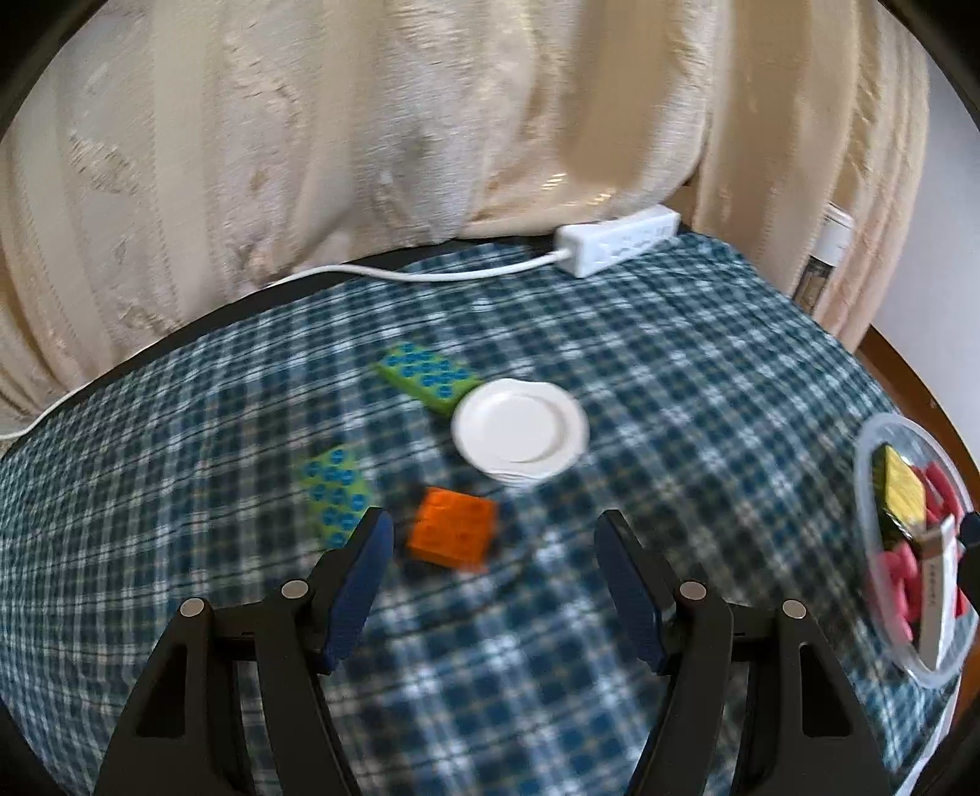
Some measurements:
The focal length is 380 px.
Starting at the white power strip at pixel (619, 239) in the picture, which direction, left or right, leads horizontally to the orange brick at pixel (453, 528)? Left
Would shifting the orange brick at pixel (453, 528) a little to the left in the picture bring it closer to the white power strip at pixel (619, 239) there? No
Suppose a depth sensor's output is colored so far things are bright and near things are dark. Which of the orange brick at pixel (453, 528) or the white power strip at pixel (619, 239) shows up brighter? The white power strip
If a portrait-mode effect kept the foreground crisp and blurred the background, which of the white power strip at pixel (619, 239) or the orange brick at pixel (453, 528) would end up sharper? The orange brick
